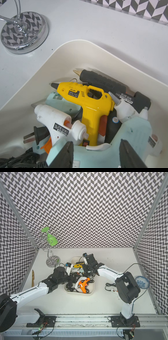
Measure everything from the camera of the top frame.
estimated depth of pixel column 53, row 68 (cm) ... 22.1
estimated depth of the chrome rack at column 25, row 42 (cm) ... 29.8
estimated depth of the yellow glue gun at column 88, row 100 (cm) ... 17.1
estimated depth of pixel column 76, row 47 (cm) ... 21.2
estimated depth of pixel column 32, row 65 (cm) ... 27.1
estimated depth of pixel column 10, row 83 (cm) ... 25.9
